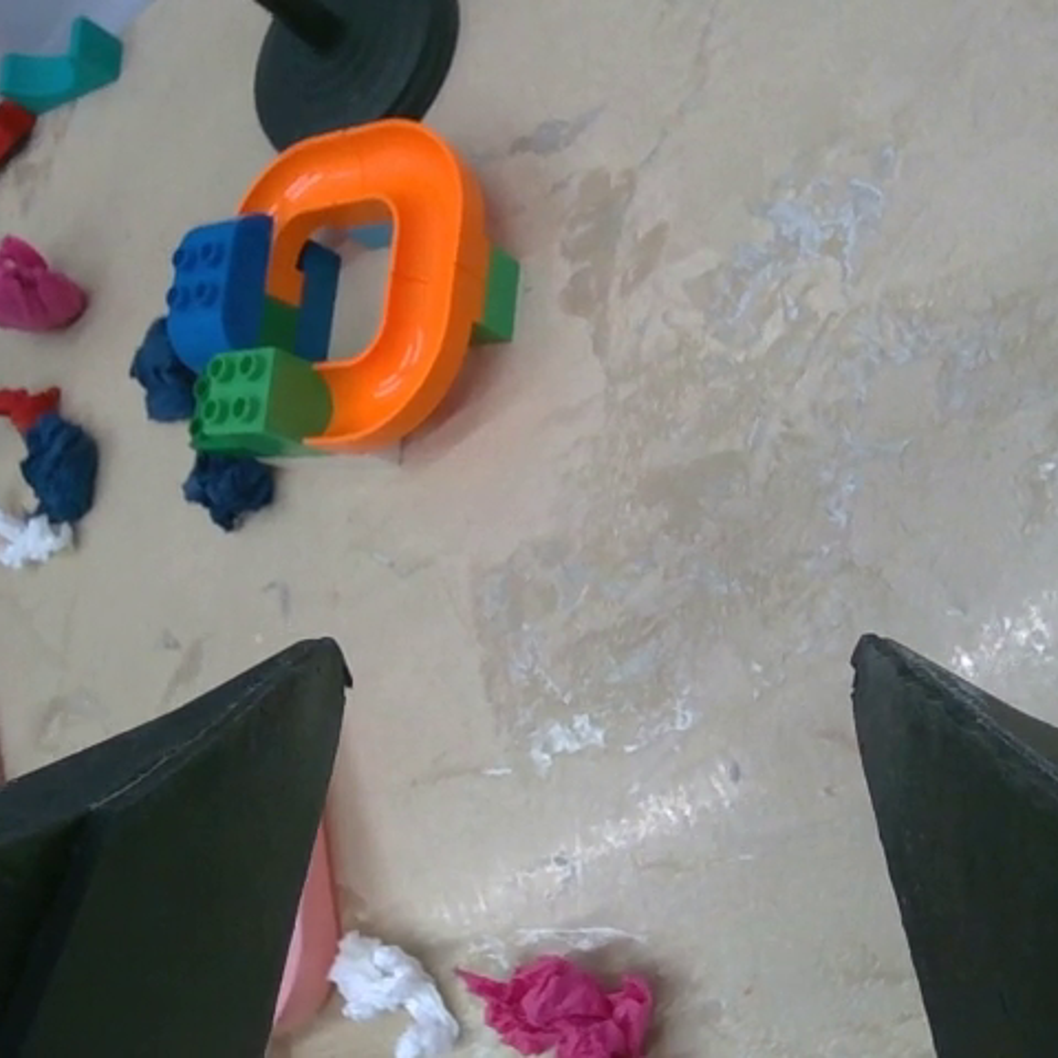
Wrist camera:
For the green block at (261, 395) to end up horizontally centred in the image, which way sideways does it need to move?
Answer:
right
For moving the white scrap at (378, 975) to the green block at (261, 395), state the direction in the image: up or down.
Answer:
up
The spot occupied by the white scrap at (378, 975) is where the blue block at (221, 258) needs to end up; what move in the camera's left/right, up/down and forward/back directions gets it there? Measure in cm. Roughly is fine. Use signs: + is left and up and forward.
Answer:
[-7, -26, -3]
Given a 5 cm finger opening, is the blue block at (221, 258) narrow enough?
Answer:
yes
